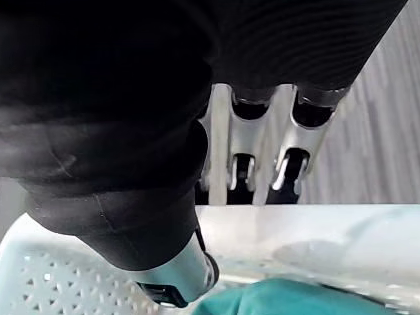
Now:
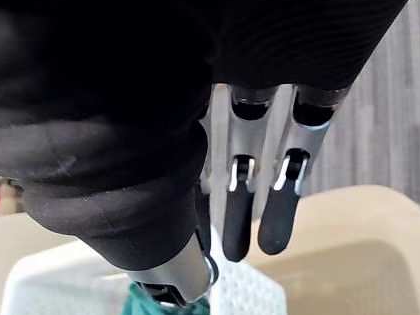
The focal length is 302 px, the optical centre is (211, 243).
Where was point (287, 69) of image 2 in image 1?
on the gripper
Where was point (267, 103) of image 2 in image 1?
on the gripper
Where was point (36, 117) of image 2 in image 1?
on the gripper
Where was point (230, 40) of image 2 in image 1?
on the gripper
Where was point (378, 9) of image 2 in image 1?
on the gripper
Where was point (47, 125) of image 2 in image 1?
on the gripper
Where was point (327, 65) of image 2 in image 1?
on the gripper
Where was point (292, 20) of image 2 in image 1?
on the gripper
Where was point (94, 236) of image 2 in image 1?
on the gripper
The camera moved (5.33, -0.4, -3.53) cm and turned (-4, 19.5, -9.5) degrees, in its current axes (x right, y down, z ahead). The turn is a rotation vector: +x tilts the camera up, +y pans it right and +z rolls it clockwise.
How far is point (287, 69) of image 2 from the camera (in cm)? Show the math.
Match in image 1: it moves with the camera, so can't triangulate
Depth by eye ~ 7.7 cm
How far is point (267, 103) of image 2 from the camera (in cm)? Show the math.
Match in image 1: it moves with the camera, so can't triangulate
Depth by eye ~ 12.4 cm
